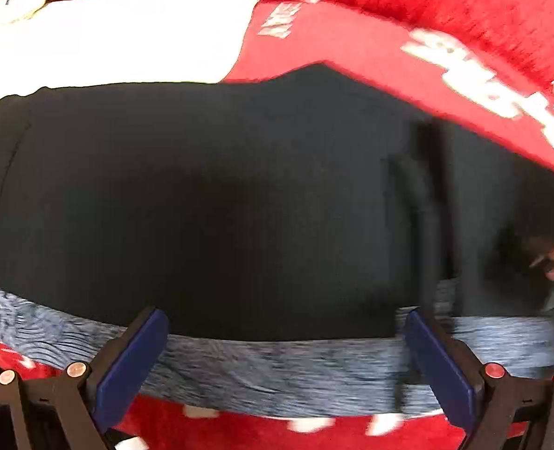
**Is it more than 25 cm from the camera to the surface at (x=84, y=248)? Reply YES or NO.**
NO

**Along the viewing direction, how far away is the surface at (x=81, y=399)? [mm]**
51 mm

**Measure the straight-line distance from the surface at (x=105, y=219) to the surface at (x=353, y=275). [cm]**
13.0 cm

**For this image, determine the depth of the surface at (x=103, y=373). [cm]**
6.4 cm

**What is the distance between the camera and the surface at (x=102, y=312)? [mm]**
118 mm

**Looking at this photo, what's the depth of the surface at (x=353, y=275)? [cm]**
13.4 cm

